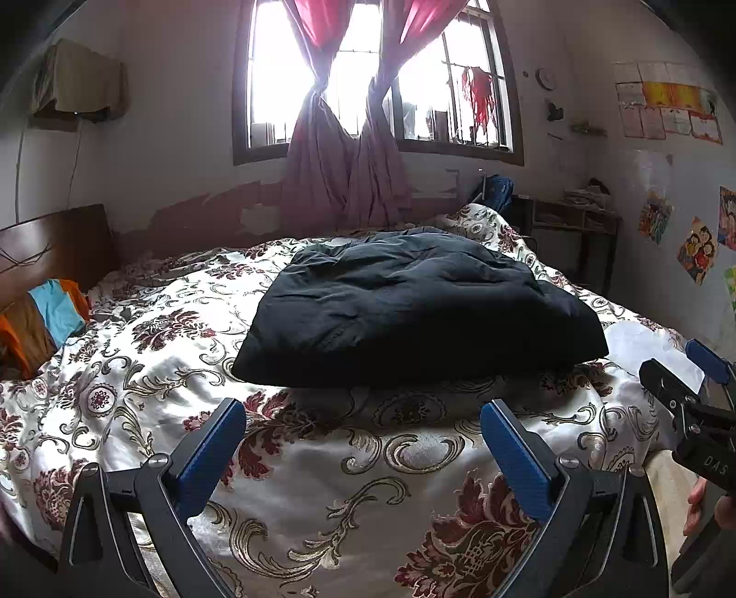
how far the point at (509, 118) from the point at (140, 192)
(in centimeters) Roughly 228.9 cm in a straight line.
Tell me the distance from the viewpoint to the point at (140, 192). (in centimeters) Its depth is about 109.6 cm.
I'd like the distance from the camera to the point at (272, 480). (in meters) Its depth is about 0.227 m.
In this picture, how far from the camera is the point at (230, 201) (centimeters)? Estimated at 127.3 cm.
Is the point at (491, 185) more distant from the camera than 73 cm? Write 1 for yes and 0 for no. 1
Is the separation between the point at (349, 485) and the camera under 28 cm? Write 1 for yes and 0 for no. 1
